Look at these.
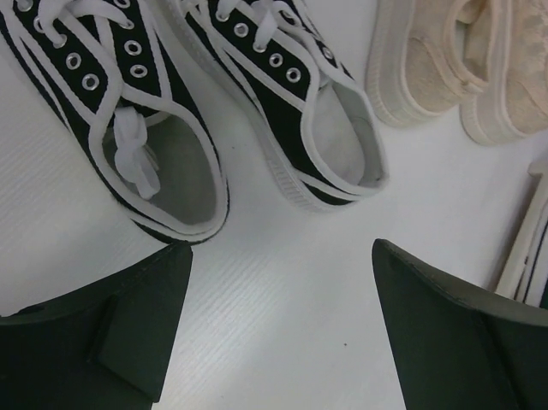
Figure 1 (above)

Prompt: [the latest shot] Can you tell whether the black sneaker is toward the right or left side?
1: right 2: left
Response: 2: left

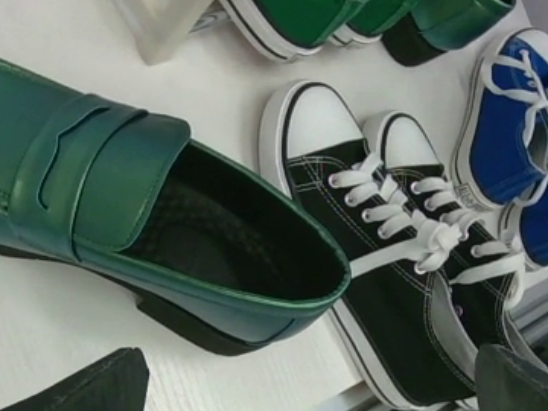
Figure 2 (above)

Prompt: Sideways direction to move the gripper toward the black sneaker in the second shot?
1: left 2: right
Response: 2: right

